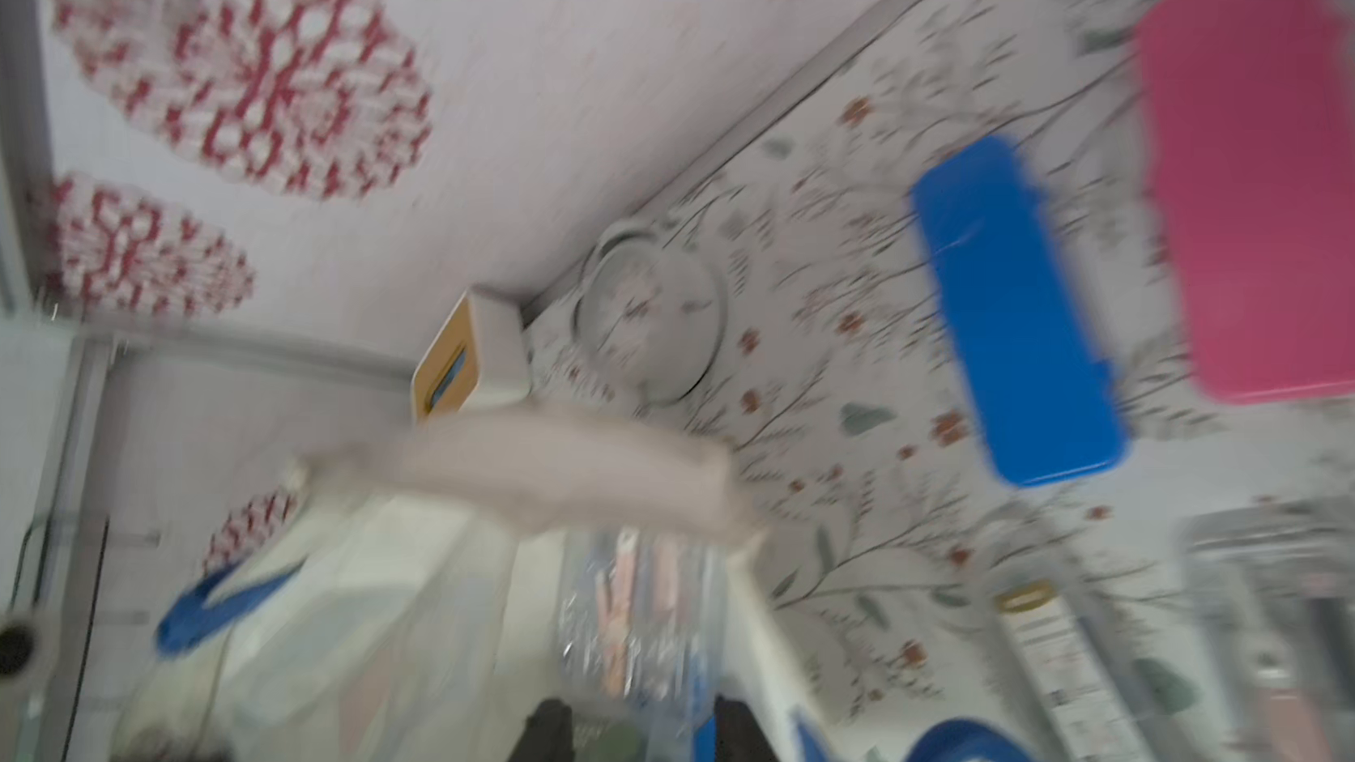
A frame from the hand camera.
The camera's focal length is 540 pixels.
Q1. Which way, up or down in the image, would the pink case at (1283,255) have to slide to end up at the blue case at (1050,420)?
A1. down

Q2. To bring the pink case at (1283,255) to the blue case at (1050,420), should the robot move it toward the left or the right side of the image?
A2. left

